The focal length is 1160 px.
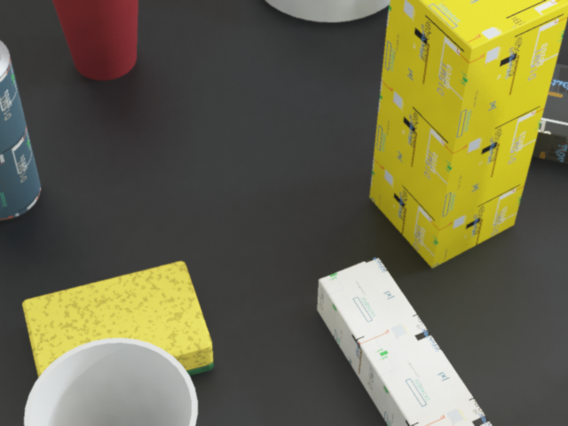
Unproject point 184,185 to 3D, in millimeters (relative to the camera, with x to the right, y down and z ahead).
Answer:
(-72, -19, 829)

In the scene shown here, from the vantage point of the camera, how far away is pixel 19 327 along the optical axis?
75.2cm

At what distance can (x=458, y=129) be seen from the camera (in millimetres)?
678

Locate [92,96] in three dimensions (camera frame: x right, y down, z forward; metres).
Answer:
(-0.147, -0.090, 0.886)

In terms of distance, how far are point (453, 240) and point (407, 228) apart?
0.113 ft

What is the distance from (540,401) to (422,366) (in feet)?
0.275

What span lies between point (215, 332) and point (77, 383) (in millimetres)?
124

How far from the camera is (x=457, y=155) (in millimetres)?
699

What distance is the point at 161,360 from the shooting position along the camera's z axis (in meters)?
0.640

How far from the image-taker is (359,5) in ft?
3.044

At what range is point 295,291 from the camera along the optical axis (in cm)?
77.2

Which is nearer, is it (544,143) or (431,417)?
(431,417)

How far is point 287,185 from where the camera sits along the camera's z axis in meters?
0.831

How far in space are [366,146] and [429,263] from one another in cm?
11.4

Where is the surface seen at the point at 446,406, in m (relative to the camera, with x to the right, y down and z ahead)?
(0.095, 0.113, 0.678)

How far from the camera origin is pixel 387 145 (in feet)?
2.507

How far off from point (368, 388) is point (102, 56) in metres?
0.334

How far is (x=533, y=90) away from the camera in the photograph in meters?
0.697

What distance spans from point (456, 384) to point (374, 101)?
27.4cm
